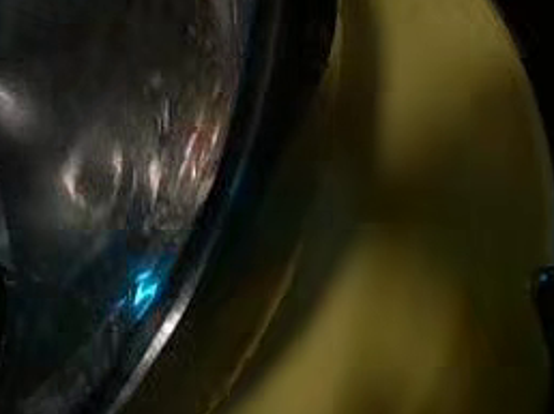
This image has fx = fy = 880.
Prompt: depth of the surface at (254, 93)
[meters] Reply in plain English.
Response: The surface at (254, 93) has a depth from the camera of 0.091 m.

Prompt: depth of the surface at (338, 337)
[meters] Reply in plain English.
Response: The surface at (338, 337) has a depth from the camera of 0.148 m.

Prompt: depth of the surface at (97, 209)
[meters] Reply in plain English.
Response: The surface at (97, 209) has a depth from the camera of 0.139 m.

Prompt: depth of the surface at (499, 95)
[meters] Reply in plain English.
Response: The surface at (499, 95) has a depth from the camera of 0.144 m.

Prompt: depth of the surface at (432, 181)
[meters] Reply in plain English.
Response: The surface at (432, 181) has a depth from the camera of 0.148 m.

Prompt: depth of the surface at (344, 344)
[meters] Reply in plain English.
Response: The surface at (344, 344) has a depth from the camera of 0.147 m.

